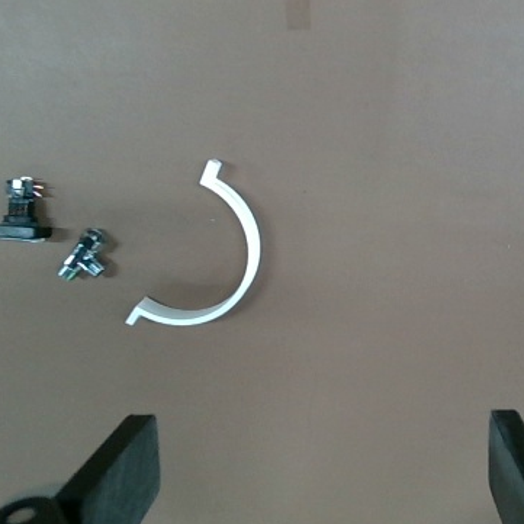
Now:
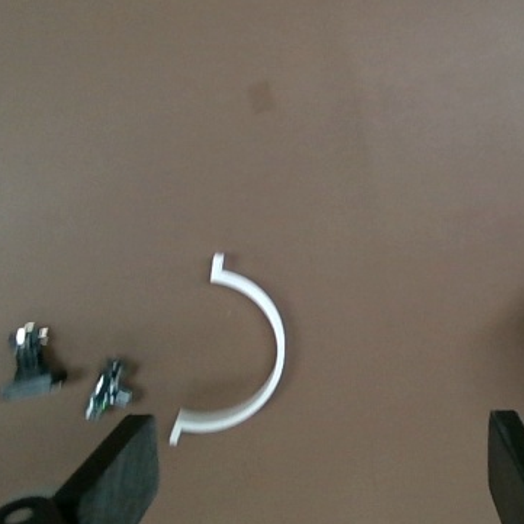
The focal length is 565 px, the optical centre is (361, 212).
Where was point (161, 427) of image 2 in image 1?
[124, 306]
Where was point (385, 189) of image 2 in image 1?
[398, 142]
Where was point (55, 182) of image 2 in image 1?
[80, 46]
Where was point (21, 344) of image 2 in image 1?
[15, 192]
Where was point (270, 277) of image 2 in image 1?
[259, 197]
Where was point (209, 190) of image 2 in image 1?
[223, 95]
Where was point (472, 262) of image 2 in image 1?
[467, 242]
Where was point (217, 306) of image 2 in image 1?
[201, 209]
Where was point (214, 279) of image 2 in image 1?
[203, 183]
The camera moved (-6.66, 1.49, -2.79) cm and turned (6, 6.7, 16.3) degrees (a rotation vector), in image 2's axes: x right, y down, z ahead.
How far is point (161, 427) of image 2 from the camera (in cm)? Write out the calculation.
In image 1: (124, 306)
Lens distortion: small
Without the rotation = (124, 306) rotated by (-6, -6.7, -16.3) degrees = (83, 454)
Parallax in x = 83 − 161 = -78 px
Pixels from centre = 83 − 361 = -278 px
Depth = (focal length × move right − pixels from centre × move ahead) ÷ parallax = (565 × (-6.66) − (-278) × (-2.79)) ÷ (-78) = (-3762.9 − 775.62) ÷ (-78) = -4538.52 ÷ (-78) = 58.2 cm
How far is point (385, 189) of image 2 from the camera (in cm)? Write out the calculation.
In image 1: (398, 142)
Lens distortion: small
Without the rotation = (398, 142) rotated by (-6, -6.7, -16.3) degrees = (320, 203)
Parallax in x = 320 − 385 = -65 px
Pixels from centre = 320 − 361 = -41 px
Depth = (focal length × move right − pixels from centre × move ahead) ÷ parallax = (565 × (-6.66) − (-41) × (-2.79)) ÷ (-65) = (-3762.9 − 114.39) ÷ (-65) = -3877.29 ÷ (-65) = 59.7 cm
